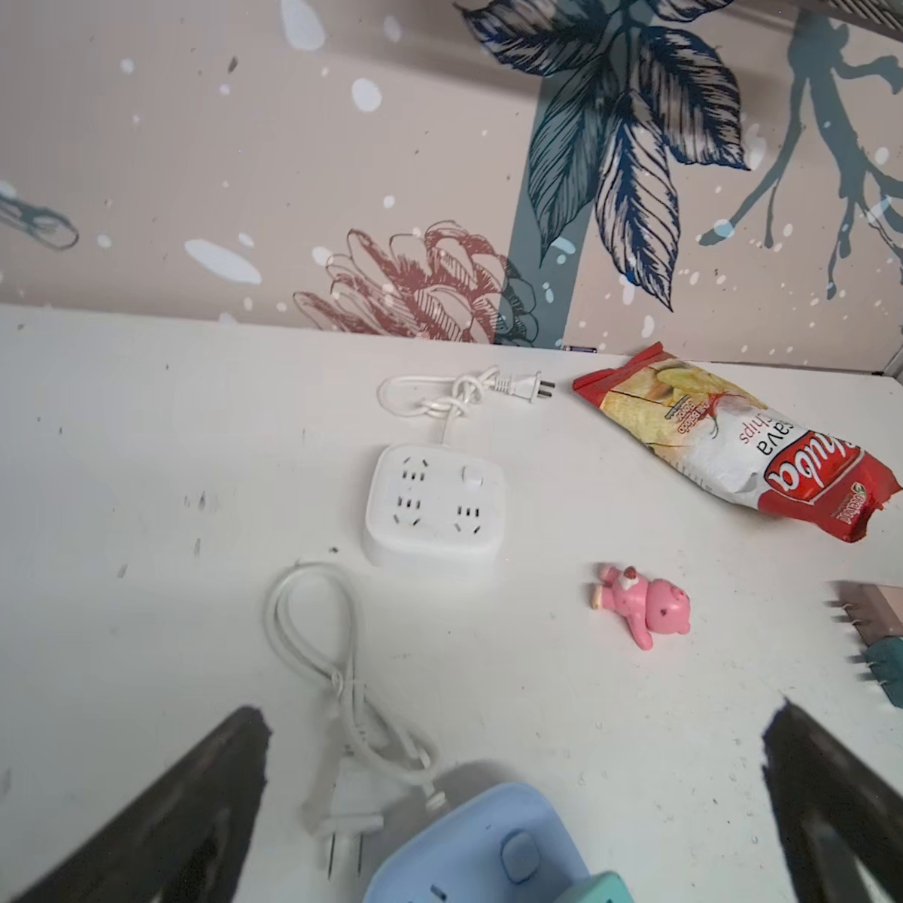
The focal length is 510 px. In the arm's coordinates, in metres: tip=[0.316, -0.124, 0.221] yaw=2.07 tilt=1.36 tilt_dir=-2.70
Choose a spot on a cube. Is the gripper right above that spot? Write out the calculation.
Cube: at (480, 844)
Where the gripper would land: below the picture
Offset right in the picture: about 0.028 m
Offset up in the picture: about 0.029 m
Picture right, in the arm's axes = (cos(yaw), sin(yaw)) = (cos(2.07), sin(2.07)) = (-0.479, 0.878)
Picture up, in the arm's axes = (-sin(yaw), cos(yaw)) = (-0.878, -0.479)
Move = offset right * picture right + offset up * picture up = 0.028 * (-0.479, 0.878) + 0.029 * (-0.878, -0.479) = (-0.039, 0.011) m
New position = tip + move = (0.316, -0.124) + (-0.039, 0.011) = (0.277, -0.113) m
Length of the move = sqrt((-0.039)^2 + 0.011^2) = 0.041 m
Lined up (within 0.02 m)? 0.041 >= 0.02, so no
